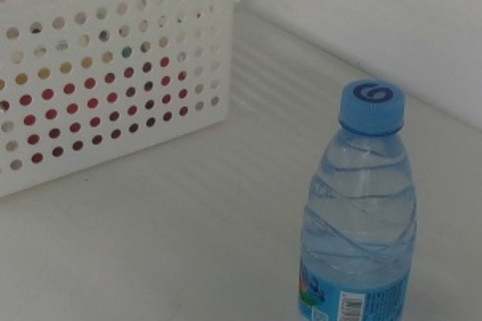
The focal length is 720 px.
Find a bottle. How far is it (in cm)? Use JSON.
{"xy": [358, 226], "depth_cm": 37.0}
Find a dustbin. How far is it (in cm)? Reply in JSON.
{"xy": [59, 83], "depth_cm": 50.2}
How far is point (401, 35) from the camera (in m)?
0.693
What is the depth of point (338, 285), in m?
0.392
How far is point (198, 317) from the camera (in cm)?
45.5
